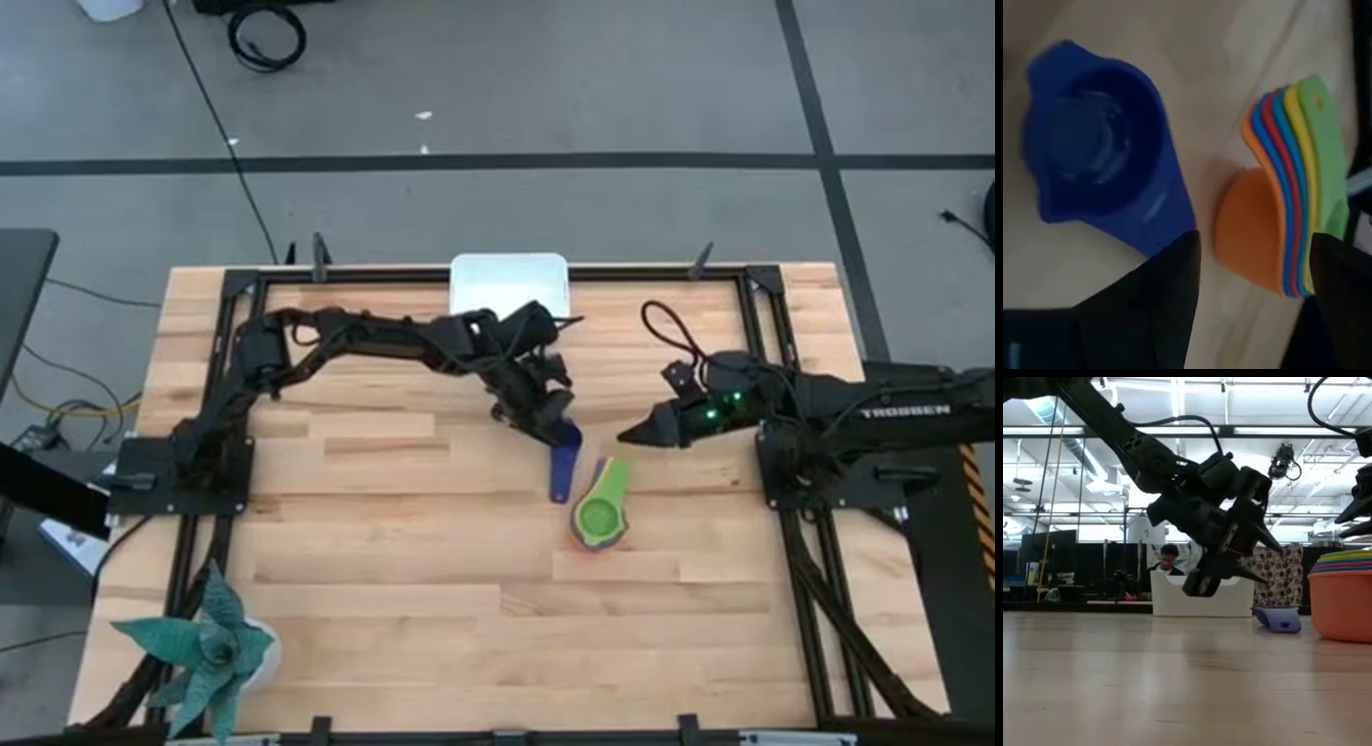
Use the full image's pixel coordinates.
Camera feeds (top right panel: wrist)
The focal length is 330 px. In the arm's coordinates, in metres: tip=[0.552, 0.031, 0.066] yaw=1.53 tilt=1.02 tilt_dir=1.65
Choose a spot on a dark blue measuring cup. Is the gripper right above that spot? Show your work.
Dark blue measuring cup: pixel (1098, 154)
Going straight down, the gripper lands at: (1148, 218)
Error right in the picture ≈ -0.012 m
Error up in the picture ≈ 0.028 m
Picture right, in the arm's axes = (cos(yaw), sin(yaw)) = (cos(1.53), sin(1.53)) = (0.041, 0.999)
Picture up, in the arm's axes = (-sin(yaw), cos(yaw)) = (-0.999, 0.041)
Move = error right · picture right + error up · picture up = -0.012 · (0.041, 0.999) + 0.028 · (-0.999, 0.041) = (-0.028, -0.011) m
New position = tip + move = (0.552, 0.031) + (-0.028, -0.011) = (0.524, 0.020) m
Distance to move = √((-0.028)² + (-0.011)²) = 0.030 m
Lined up (within 0.02 m)? 0.030 ≥ 0.02, so no
